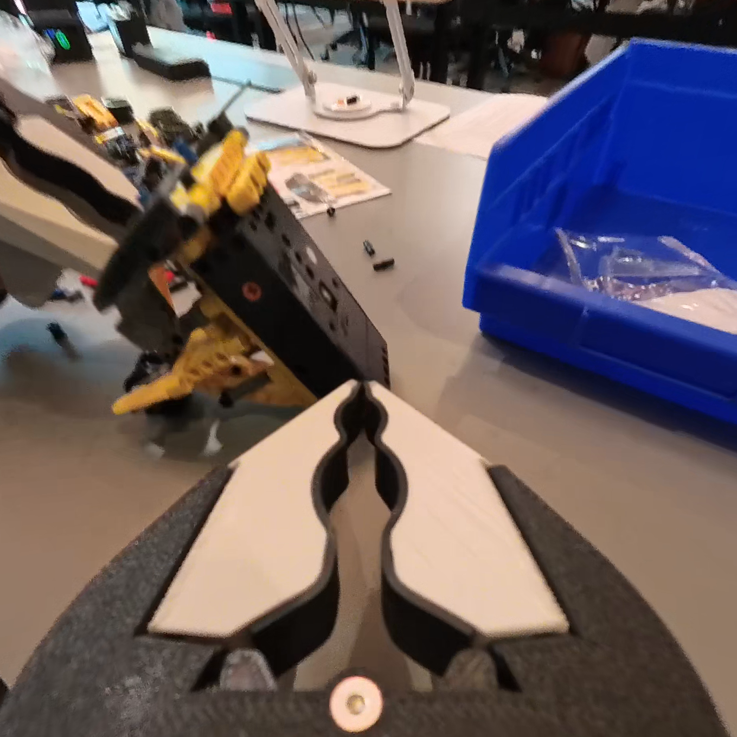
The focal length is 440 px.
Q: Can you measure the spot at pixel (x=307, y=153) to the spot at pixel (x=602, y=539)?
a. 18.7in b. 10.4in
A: a. 18.7in
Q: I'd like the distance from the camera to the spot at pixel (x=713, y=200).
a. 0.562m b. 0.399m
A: b. 0.399m
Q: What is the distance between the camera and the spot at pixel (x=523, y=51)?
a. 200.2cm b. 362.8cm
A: b. 362.8cm
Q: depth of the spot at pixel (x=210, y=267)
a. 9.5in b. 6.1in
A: b. 6.1in
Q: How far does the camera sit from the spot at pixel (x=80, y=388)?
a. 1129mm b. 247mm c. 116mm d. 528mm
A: b. 247mm
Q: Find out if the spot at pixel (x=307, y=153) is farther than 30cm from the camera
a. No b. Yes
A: b. Yes
